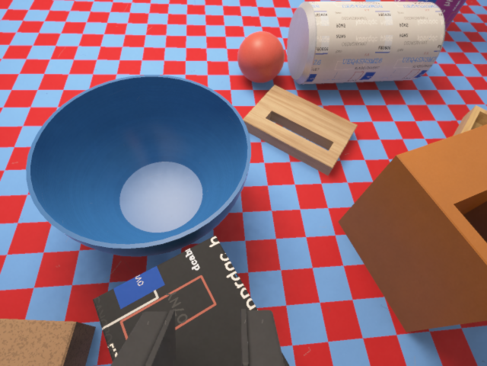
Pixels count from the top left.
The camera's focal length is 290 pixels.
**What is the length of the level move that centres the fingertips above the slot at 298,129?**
approximately 163 mm

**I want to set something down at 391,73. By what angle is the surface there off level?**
approximately 74°

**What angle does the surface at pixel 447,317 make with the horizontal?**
approximately 90°

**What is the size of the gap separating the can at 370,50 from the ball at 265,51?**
approximately 10 mm

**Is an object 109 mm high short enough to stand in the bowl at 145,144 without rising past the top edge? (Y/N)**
N

